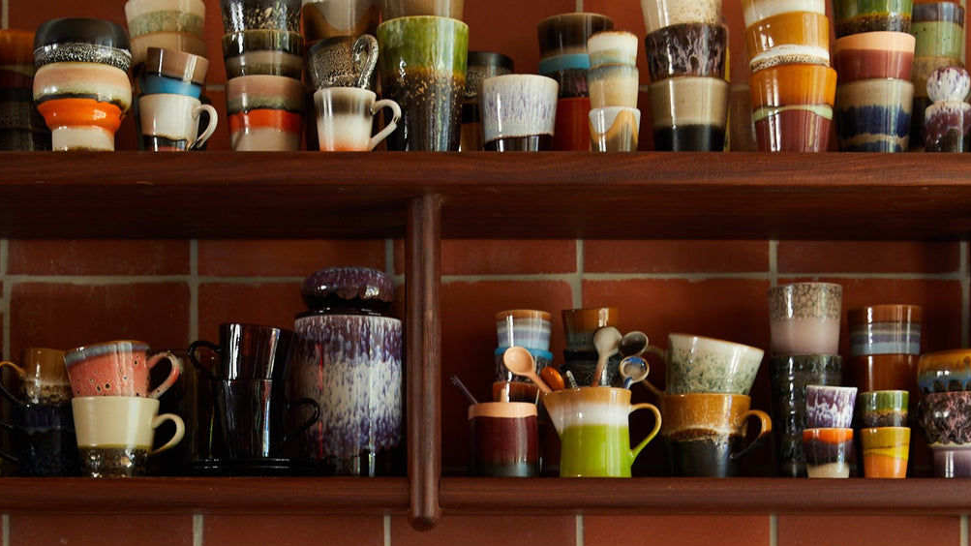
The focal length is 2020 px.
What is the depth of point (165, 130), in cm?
180.7
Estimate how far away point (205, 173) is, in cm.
175.6
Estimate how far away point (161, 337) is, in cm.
199.0
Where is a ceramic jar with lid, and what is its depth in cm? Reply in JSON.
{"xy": [349, 371], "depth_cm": 181.4}
